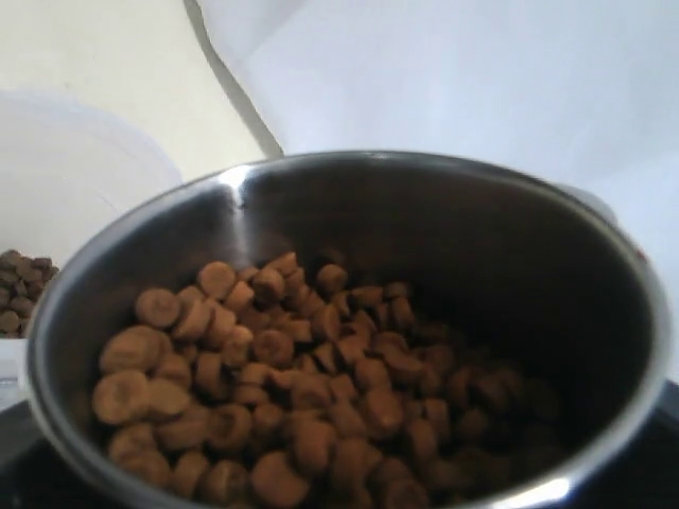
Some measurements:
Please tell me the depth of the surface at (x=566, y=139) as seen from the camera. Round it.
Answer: 32 centimetres
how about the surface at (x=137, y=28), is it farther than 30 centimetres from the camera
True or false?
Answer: True
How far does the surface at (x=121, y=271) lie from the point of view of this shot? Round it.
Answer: 10 centimetres
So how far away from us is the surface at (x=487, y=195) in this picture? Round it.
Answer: 11 centimetres
